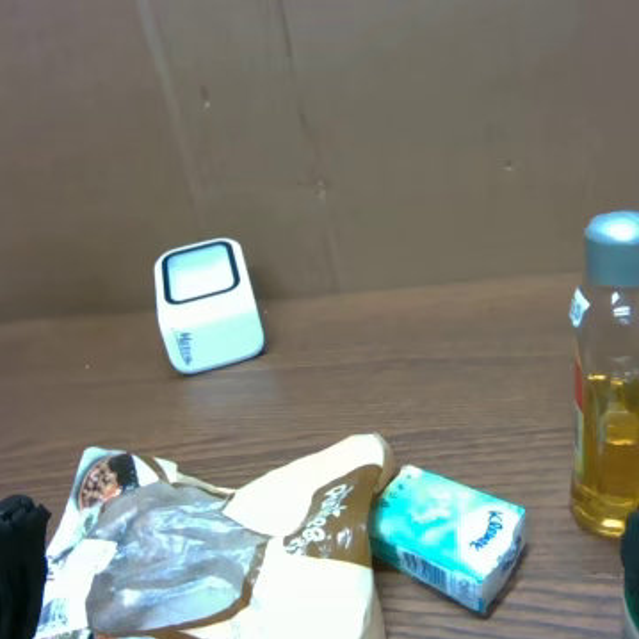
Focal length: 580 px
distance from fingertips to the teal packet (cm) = 21.7
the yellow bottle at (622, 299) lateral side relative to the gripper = right
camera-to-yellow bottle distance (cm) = 25.3
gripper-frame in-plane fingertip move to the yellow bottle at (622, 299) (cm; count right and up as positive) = (11.9, -2.7)
